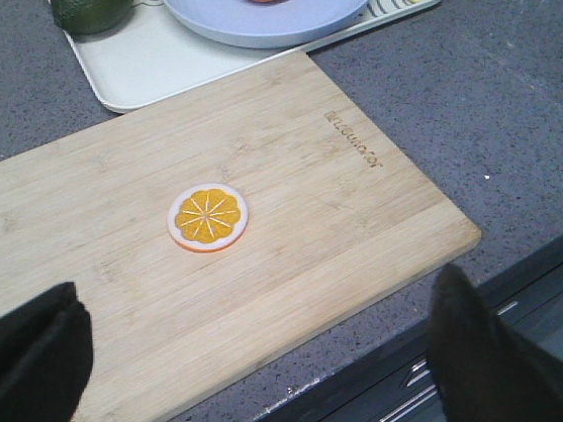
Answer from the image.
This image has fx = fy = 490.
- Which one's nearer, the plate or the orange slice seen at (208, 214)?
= orange slice
